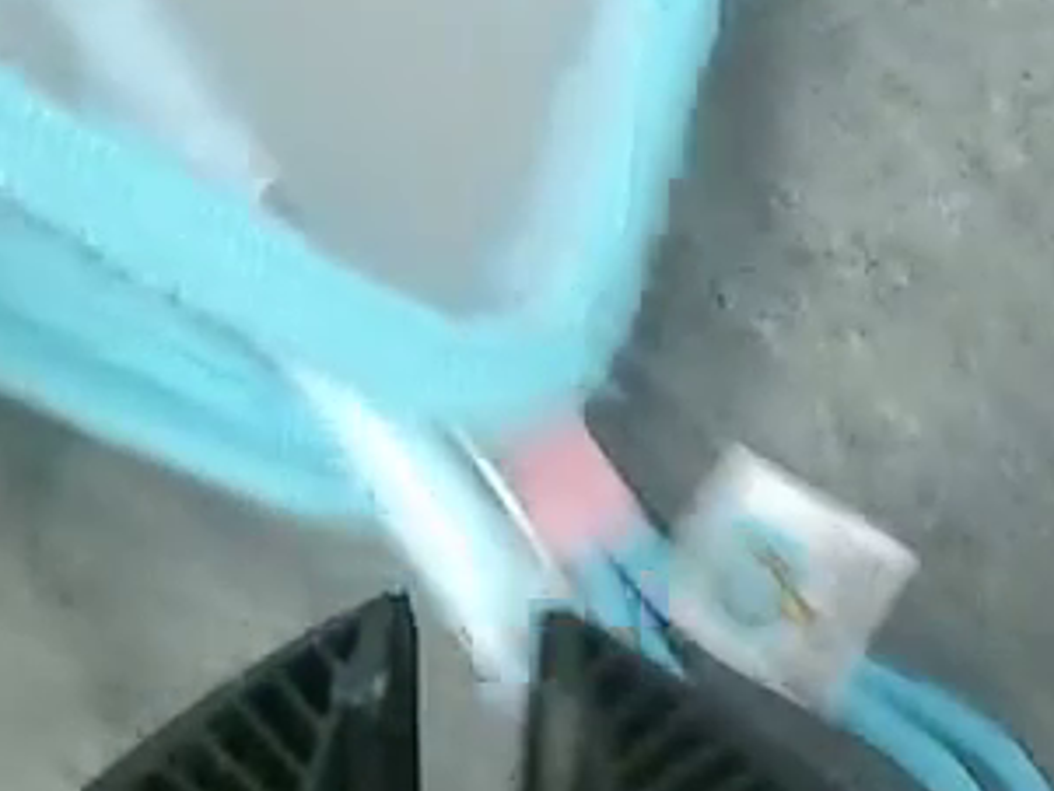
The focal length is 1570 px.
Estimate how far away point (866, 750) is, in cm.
23.5
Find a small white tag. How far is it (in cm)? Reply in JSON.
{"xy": [789, 579], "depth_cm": 23.3}
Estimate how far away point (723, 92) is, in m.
0.245
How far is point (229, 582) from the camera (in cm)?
21.8
